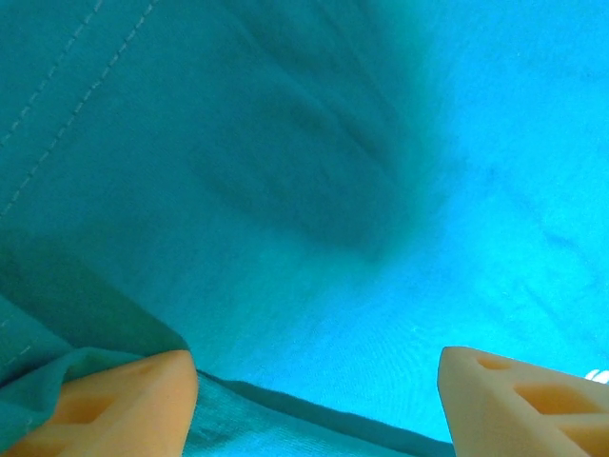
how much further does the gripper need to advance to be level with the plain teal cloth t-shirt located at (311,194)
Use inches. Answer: Around 1.0 inches to go.
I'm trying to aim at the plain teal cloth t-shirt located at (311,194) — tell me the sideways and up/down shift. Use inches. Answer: That's 0.0 inches to the left and 1.4 inches up.
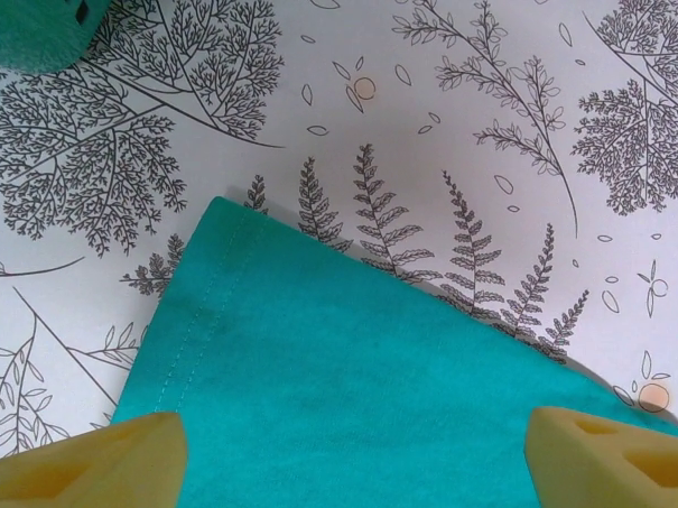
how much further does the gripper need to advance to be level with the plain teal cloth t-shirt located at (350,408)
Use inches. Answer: Around 1.7 inches to go.
